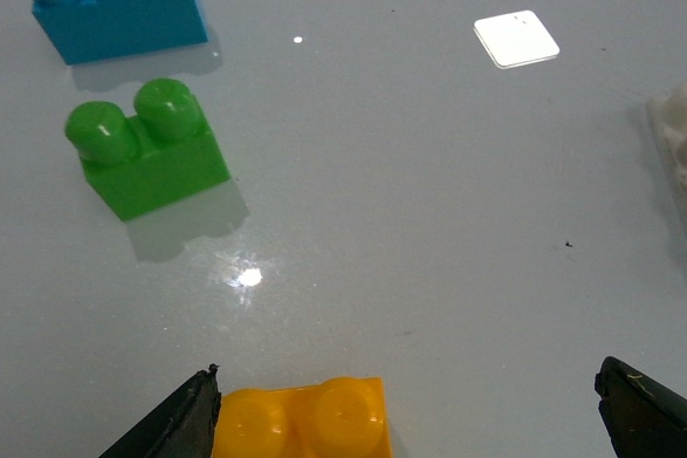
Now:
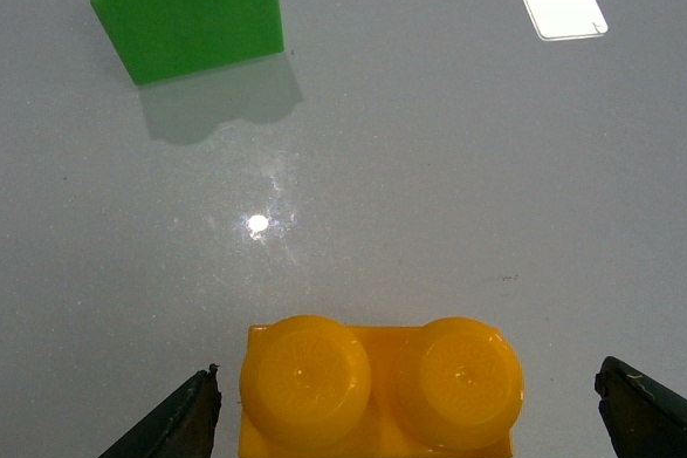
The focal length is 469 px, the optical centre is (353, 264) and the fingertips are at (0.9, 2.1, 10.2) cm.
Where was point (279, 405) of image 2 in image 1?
[229, 448]
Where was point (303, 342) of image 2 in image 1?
[241, 407]
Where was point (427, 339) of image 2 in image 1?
[320, 393]
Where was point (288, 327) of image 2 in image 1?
[231, 398]
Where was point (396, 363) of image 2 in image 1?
[304, 411]
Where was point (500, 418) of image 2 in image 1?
[366, 438]
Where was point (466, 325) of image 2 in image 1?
[343, 381]
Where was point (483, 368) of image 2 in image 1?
[353, 408]
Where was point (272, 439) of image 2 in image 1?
out of view
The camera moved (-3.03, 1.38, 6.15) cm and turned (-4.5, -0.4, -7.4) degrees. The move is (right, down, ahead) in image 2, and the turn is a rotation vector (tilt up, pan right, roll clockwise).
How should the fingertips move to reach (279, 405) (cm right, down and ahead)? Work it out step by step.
Match in image 1: (229, 448)
Lens distortion: small
Without the rotation = (229, 448) rotated by (4.5, 0.4, 7.4) degrees = (216, 390)
Shift in x = 216 - 279 = -63 px
Pixels from centre = 216 - 353 = -137 px
Depth = (focal length * move right - pixels from centre * move ahead) / shift = (469 * (-3.03) - (-137) * 6.15) / (-63) = (-1421.07 - (-842.55)) / (-63) = -578.52 / (-63) = 9.2 cm
Right of the camera = (x - centre x) * depth / focal length = (279 - 353) * 9.2 / 469 = -1.5 cm
Down from the camera = (y - centre y) * depth / focal length = (405 - 264) * 9.2 / 469 = 2.8 cm
Offset = (right, down, depth) - fingertips = (-1.5, 2.8, 9.2) - (0.9, 2.1, 10.2) = (-2.4, 0.7, -1.0) cm
If I closed now, would that point be between the fingertips? maybe
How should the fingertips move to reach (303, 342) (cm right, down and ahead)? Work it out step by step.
Match in image 1: (241, 407)
Lens distortion: small
Without the rotation = (241, 407) rotated by (4.5, 0.4, 7.4) degrees = (232, 353)
Shift in x = 232 - 303 = -71 px
Pixels from centre = 232 - 353 = -121 px
Depth = (focal length * move right - pixels from centre * move ahead) / shift = (469 * (-3.03) - (-121) * 6.15) / (-71) = (-1421.07 - (-744.15)) / (-71) = -676.92 / (-71) = 9.5 cm
Right of the camera = (x - centre x) * depth / focal length = (303 - 353) * 9.5 / 469 = -1.0 cm
Down from the camera = (y - centre y) * depth / focal length = (342 - 264) * 9.5 / 469 = 1.6 cm
Offset = (right, down, depth) - fingertips = (-1.0, 1.6, 9.5) - (0.9, 2.1, 10.2) = (-1.9, -0.5, -0.7) cm
If I closed now, would that point be between the fingertips? yes
